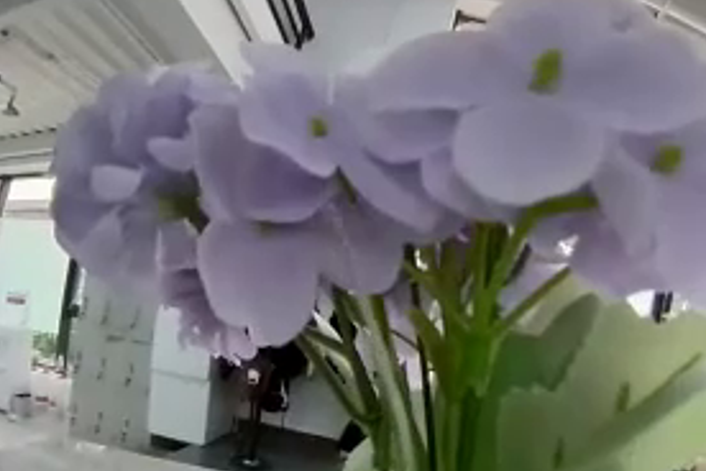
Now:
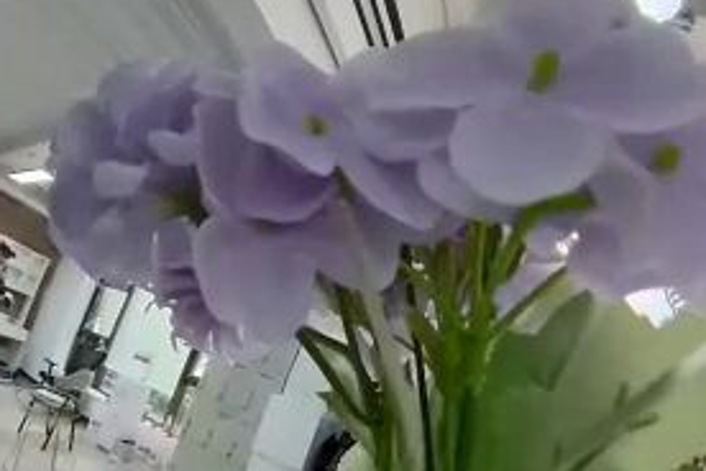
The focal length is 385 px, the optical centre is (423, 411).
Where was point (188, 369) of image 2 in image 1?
[67, 300]
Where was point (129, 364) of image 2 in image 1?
[4, 311]
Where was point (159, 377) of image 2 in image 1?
[40, 317]
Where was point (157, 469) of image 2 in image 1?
[60, 416]
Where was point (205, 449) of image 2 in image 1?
[102, 380]
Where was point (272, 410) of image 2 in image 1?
[162, 322]
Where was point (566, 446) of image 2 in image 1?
moved
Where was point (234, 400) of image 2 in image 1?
[120, 320]
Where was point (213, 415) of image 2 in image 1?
[101, 341]
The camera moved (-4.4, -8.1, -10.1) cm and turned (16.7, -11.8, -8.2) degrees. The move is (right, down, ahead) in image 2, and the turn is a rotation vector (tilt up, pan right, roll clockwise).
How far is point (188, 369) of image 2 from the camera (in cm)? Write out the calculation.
Same point in image 1: (67, 300)
Lens distortion: too large to triangulate
Depth ~ 380.2 cm
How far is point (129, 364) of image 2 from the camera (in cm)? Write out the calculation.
Same point in image 1: (4, 311)
Lens distortion: too large to triangulate
Depth ~ 377.3 cm
